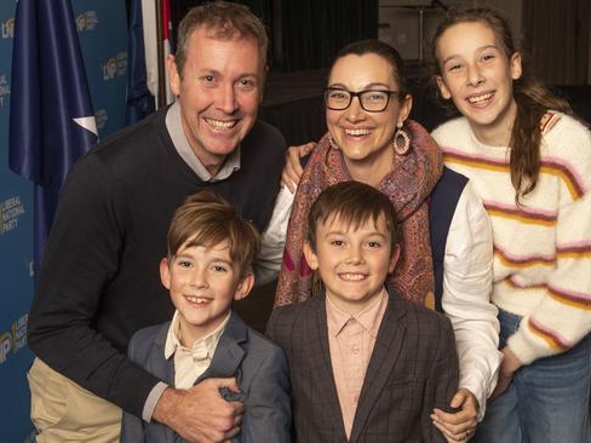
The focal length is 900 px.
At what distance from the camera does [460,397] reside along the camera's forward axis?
206 cm

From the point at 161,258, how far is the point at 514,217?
2.96 feet

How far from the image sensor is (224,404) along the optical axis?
197 centimetres

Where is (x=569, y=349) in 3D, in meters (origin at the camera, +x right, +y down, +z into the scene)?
(0.72, 0.33, 2.34)

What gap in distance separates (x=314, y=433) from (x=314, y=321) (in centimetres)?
26

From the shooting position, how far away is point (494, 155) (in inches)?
90.6

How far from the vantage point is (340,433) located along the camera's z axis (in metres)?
2.05

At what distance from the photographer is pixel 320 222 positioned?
83.5 inches

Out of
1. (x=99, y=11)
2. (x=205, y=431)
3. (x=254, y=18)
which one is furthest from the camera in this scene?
(x=99, y=11)

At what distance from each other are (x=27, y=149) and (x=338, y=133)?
1.59 meters

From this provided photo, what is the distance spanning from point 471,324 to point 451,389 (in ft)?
0.78

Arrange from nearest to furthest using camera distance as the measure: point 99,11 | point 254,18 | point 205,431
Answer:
point 205,431 < point 254,18 < point 99,11

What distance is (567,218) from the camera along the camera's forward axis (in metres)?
2.21

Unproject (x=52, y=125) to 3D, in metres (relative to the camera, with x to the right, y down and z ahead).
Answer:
(-0.95, -0.38, 3.51)

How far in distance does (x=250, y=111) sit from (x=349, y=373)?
0.71 meters

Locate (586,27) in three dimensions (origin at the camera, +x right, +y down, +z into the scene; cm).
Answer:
(573, -382, 1756)

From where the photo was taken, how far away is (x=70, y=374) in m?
2.19

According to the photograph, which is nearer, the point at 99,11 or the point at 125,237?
the point at 125,237

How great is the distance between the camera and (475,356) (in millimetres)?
2180

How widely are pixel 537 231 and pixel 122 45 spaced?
3435mm

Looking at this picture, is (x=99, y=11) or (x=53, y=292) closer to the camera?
(x=53, y=292)

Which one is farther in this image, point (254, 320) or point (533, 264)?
point (254, 320)

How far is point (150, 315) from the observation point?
232 cm
